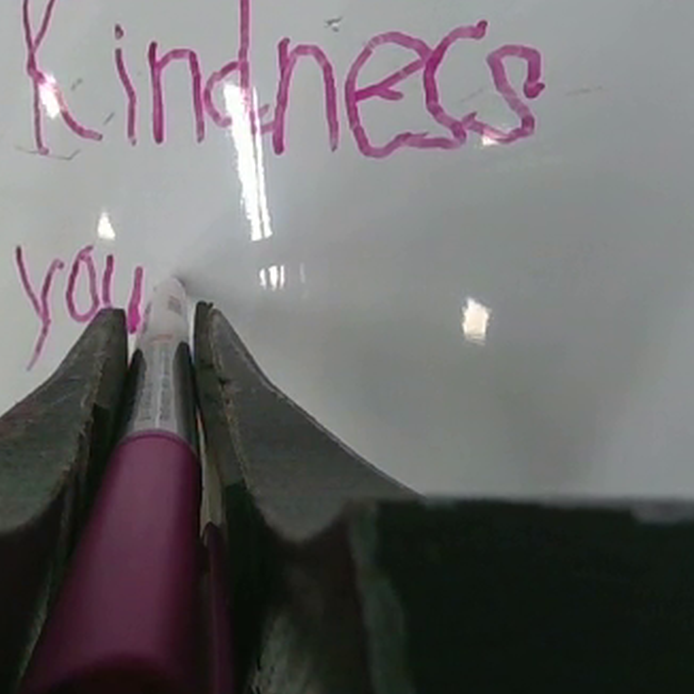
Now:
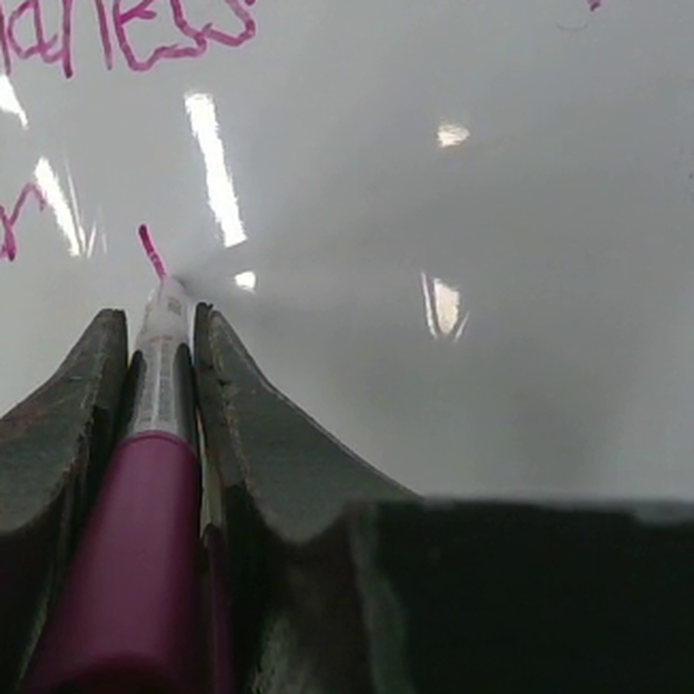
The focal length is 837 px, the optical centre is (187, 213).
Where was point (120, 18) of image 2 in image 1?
[354, 94]
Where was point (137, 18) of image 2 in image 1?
[376, 96]
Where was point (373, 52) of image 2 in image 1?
out of view
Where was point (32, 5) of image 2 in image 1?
[240, 68]
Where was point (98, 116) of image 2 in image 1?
[313, 200]
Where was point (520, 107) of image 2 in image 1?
out of view
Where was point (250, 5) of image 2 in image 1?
[531, 98]
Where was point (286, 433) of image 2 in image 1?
on the gripper
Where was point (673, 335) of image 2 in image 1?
out of view
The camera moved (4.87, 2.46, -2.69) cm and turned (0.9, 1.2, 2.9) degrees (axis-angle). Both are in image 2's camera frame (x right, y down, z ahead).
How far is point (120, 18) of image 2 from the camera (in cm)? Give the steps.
In image 1: (354, 94)
Lens distortion: small
Without the rotation = (354, 94) rotated by (-0.9, -1.2, -2.9) degrees = (330, 100)
Disparity in x = 330 − 120 = 210 px
Pixels from centre = 330 − 187 = 143 px
Depth = (focal length × move right − pixels from centre × move ahead) ÷ disparity = (837 × 4.87 − 143 × (-2.69)) ÷ 210 = (4076.19 − (-384.67)) ÷ 210 = 4460.86 ÷ 210 = 21.2 cm
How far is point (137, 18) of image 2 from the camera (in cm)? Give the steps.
In image 1: (376, 96)
Lens distortion: small
Without the rotation = (376, 96) rotated by (-0.9, -1.2, -2.9) degrees = (352, 101)
Disparity in x = 352 − 137 = 215 px
Pixels from centre = 352 − 187 = 165 px
Depth = (focal length × move right − pixels from centre × move ahead) ÷ disparity = (837 × 4.87 − 165 × (-2.69)) ÷ 215 = (4076.19 − (-443.85)) ÷ 215 = 4520.04 ÷ 215 = 21.0 cm
